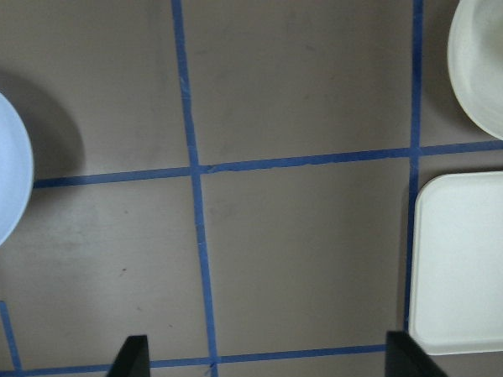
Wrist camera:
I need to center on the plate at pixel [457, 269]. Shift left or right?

Right.

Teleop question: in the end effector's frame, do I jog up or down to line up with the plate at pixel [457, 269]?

Down.

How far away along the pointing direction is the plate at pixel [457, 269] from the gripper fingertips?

0.289 m.

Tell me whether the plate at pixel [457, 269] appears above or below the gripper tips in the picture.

Above.

